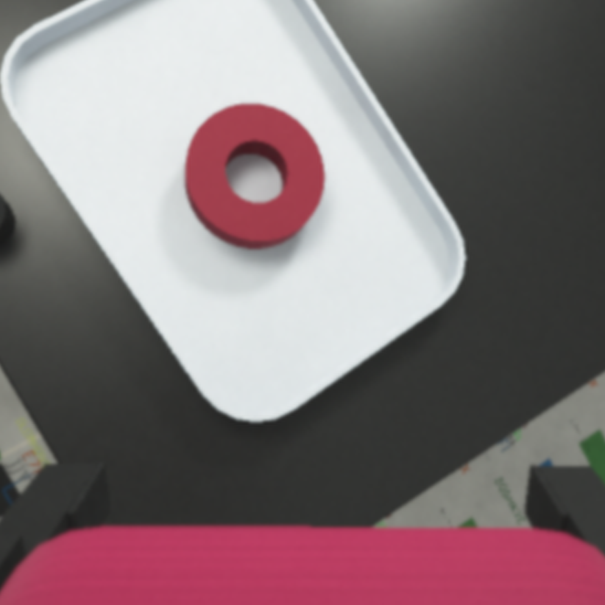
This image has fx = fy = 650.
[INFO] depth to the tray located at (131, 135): 0.346 meters
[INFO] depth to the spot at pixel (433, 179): 0.380 meters
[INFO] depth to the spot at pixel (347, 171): 0.367 meters
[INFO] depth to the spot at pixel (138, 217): 0.340 meters
